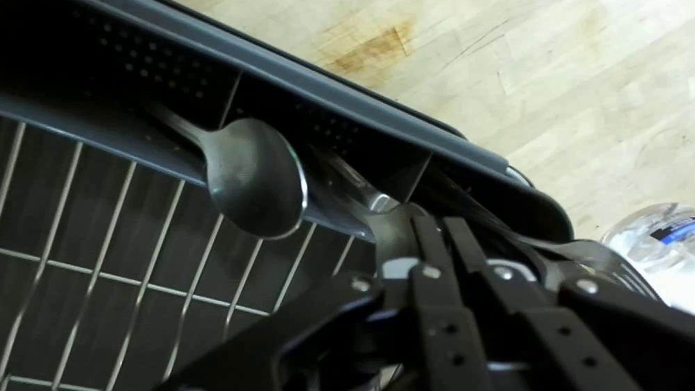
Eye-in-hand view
Could you tell me how far apart point (266, 5) and point (312, 98) really are in cm? A rough figure will do. -> 16 cm
Could you tell me how far apart point (465, 265) and point (205, 175) really are in cm? A rough figure will do. -> 12 cm
Could you tell me how far apart point (148, 165) and point (145, 276) really are in cm? A rough figure will do. -> 15 cm
